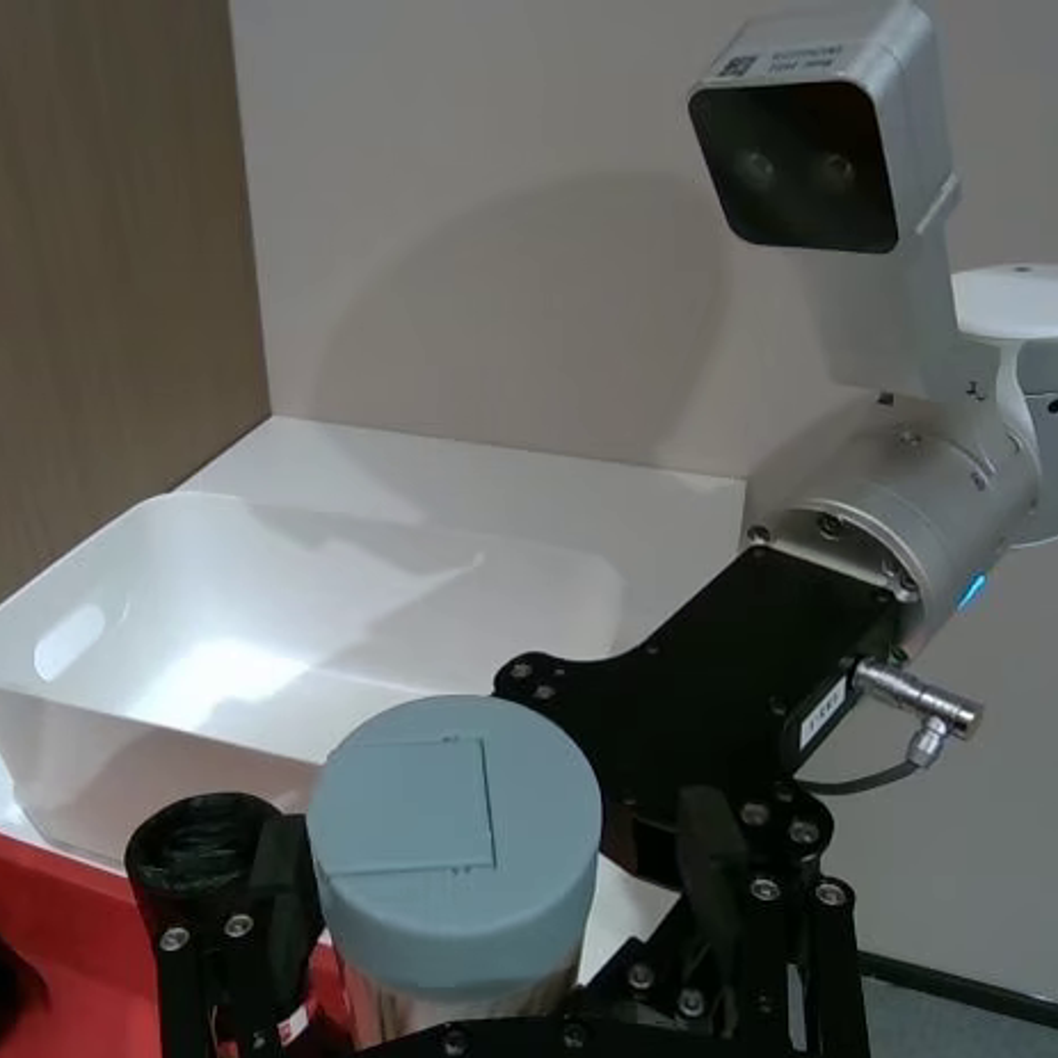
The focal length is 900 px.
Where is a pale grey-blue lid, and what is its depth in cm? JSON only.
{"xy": [458, 810], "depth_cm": 14.5}
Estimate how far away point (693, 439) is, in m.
0.81
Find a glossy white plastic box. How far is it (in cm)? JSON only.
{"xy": [209, 645], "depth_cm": 59.3}
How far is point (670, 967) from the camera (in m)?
0.17
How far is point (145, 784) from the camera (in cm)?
40.3
